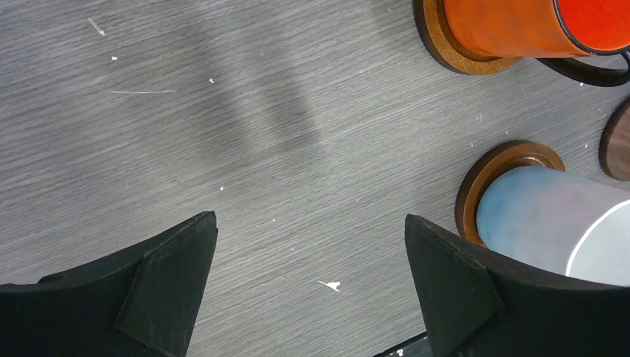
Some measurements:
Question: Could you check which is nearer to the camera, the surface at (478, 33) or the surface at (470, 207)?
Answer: The surface at (478, 33).

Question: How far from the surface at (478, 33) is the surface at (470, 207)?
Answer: 14.0 cm.

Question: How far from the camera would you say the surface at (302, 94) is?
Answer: 22.2 cm.

